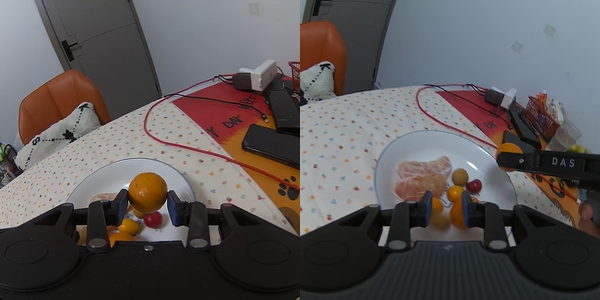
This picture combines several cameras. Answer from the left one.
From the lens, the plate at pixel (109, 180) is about 11.3in away.
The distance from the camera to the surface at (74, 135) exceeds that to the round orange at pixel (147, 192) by 25.0in.
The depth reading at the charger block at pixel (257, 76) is 13.8in.
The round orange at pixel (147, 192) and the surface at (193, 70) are 47.3in apart.
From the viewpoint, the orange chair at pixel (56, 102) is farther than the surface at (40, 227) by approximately 28.9in.
